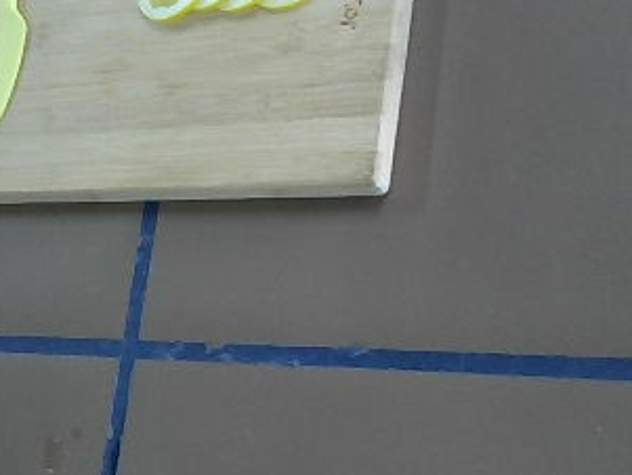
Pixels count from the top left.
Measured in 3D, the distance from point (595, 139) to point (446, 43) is 9.6 cm.
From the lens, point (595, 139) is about 44.5 cm away.
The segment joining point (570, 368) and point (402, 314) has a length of 8.4 cm.
